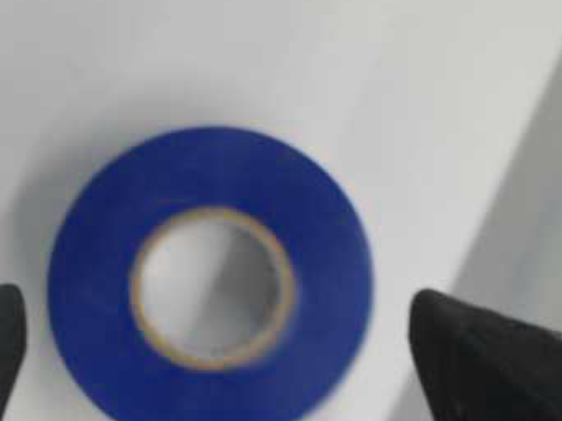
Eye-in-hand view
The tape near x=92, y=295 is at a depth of 0.235 metres.
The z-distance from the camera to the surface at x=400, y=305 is 0.261 metres.
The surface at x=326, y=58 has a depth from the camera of 0.260 metres.
